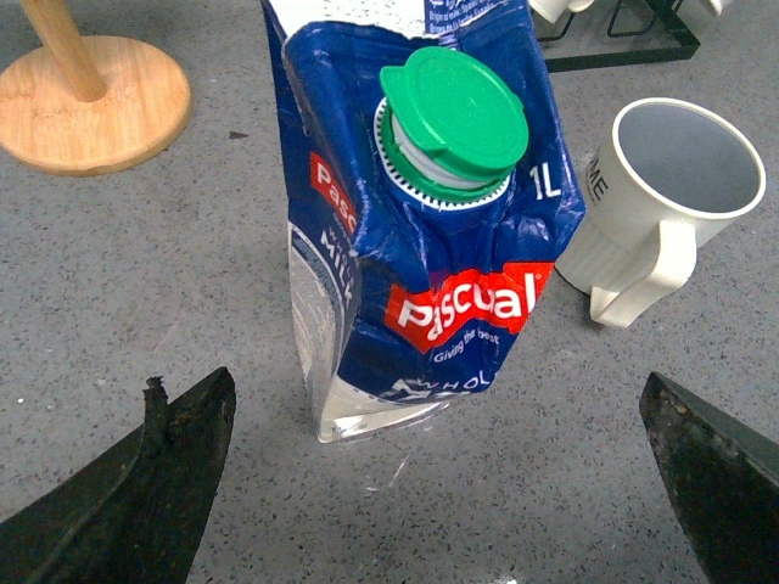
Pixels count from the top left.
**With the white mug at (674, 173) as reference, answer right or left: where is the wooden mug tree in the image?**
left

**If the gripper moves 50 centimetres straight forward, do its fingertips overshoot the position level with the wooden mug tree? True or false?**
true

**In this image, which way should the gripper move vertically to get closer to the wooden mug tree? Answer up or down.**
up

